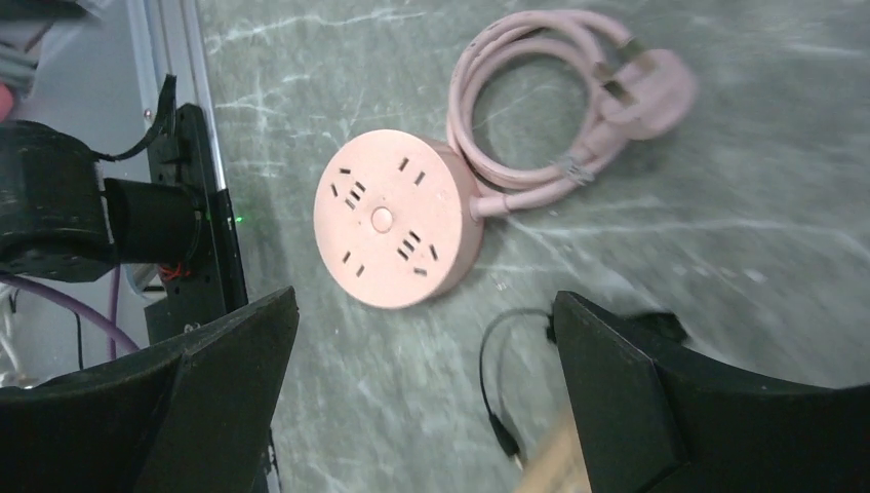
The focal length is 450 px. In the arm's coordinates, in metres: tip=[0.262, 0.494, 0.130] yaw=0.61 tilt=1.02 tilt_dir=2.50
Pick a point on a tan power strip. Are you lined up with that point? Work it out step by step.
Tan power strip: at (560, 451)
Spot straight below the gripper: (524, 291)
Offset right in the picture: about 0.032 m
Offset up in the picture: about -0.061 m
Picture right, in the arm's axes = (cos(yaw), sin(yaw)) = (cos(0.61), sin(0.61)) = (0.820, 0.573)
Picture up, in the arm's axes = (-sin(yaw), cos(yaw)) = (-0.573, 0.820)
Move = offset right * picture right + offset up * picture up = 0.032 * (0.820, 0.573) + (-0.061) * (-0.573, 0.820) = (0.061, -0.032) m
Goal = tip + move = (0.262, 0.494) + (0.061, -0.032) = (0.323, 0.462) m
Length of the move = sqrt(0.061^2 + (-0.032)^2) = 0.069 m
Lined up (within 0.02 m)? 0.069 >= 0.02, so no
